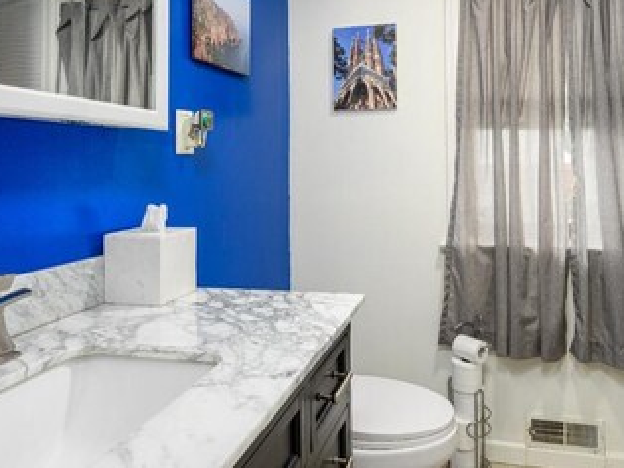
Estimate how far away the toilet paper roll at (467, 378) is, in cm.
208.6
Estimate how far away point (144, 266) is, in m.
1.244
